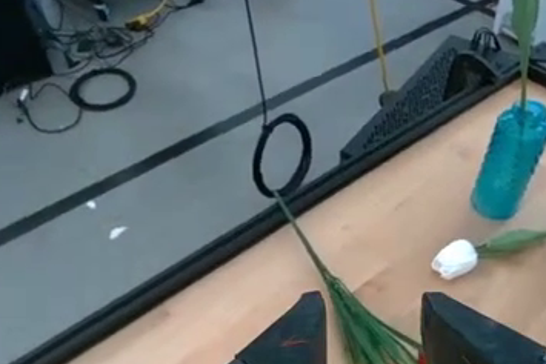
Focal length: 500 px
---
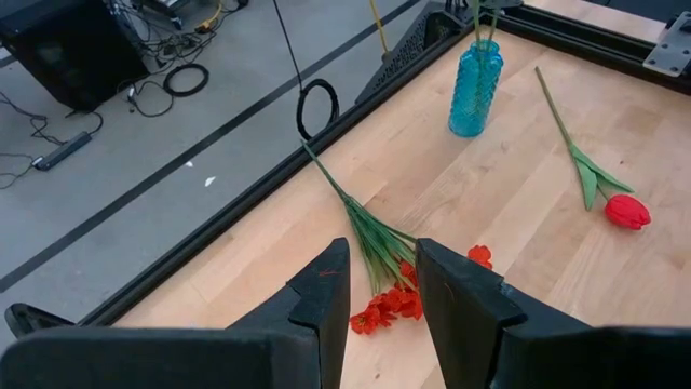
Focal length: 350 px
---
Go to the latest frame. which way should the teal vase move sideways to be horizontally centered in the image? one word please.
left

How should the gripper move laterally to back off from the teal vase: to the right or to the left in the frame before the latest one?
left

